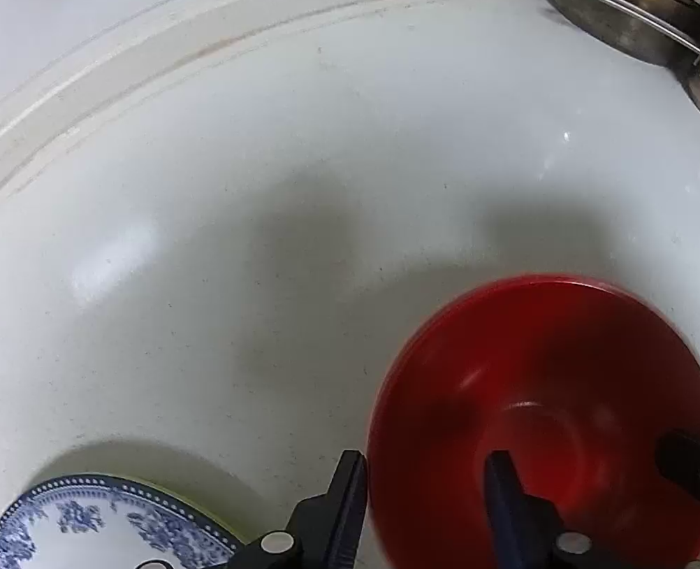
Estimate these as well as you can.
| closest to lens, the white counter at pixel (x=221, y=270) or the red bowl at pixel (x=542, y=409) | the red bowl |
| real distance the white counter at pixel (x=221, y=270) to the red bowl at pixel (x=542, y=409) | 0.173 m |
| the point at (x=516, y=296) distance to camera | 0.133 m |
| distance from camera to the point at (x=694, y=307) | 0.215 m |
| the point at (x=587, y=83) camera distance | 0.317 m |
| the point at (x=252, y=412) depth from viewpoint | 0.192 m |
| camera-nearest of the point at (x=176, y=537) and the point at (x=670, y=482) | the point at (x=670, y=482) |
